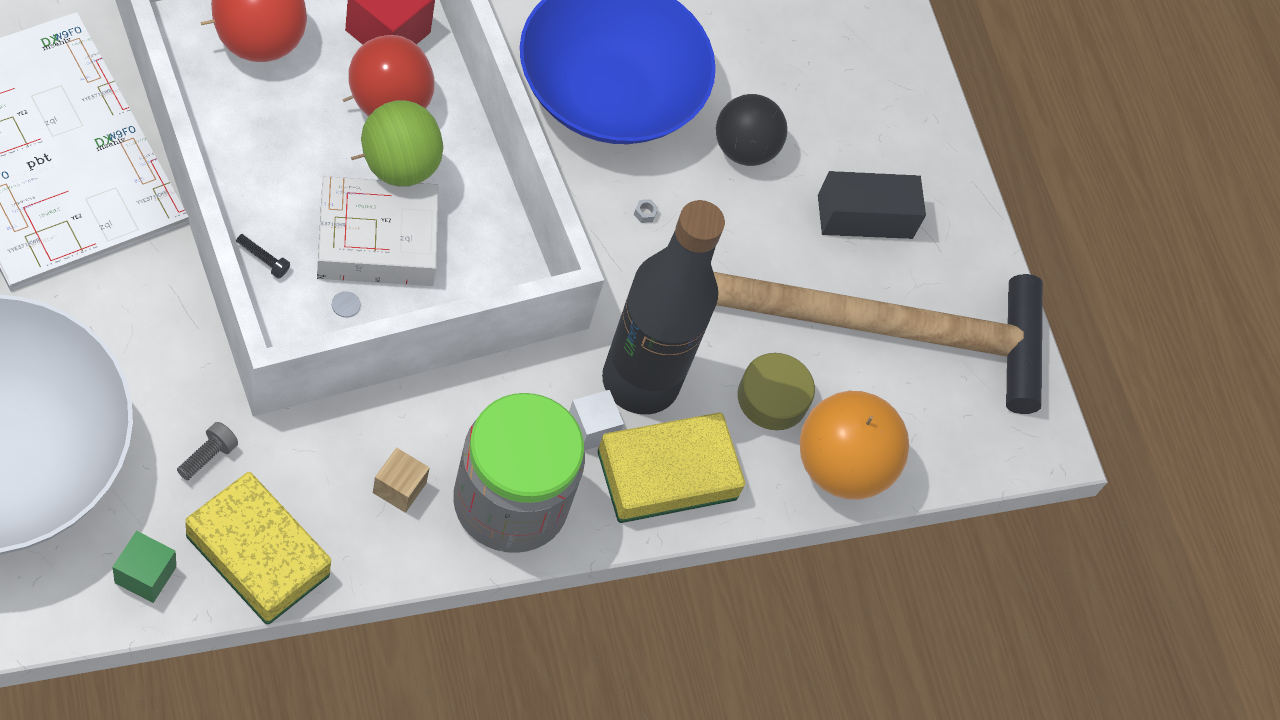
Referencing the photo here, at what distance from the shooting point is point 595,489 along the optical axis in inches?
59.62

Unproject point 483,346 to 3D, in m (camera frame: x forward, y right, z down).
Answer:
(1.533, -0.115, -0.010)

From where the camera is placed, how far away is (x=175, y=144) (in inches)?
59.73

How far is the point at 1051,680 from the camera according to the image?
2.511 metres

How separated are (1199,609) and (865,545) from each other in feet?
1.407

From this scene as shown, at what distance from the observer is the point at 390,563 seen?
4.793 ft

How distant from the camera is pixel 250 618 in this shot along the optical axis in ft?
4.676

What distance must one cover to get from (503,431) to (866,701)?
1162 millimetres

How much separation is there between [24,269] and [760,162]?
564 millimetres

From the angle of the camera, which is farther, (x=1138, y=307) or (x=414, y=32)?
(x=1138, y=307)

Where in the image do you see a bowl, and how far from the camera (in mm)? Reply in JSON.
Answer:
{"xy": [618, 66], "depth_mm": 1686}

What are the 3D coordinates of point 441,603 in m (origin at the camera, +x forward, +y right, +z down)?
(1.468, -0.140, 0.171)

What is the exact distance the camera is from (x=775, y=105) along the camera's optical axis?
1.637m

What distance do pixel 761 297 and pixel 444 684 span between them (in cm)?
95.0

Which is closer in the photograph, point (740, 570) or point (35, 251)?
point (35, 251)

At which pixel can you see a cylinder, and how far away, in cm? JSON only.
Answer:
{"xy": [776, 391], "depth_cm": 155.1}

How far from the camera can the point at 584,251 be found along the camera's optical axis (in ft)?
4.978

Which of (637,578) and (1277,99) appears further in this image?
(1277,99)

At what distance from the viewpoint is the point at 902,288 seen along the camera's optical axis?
1640 millimetres
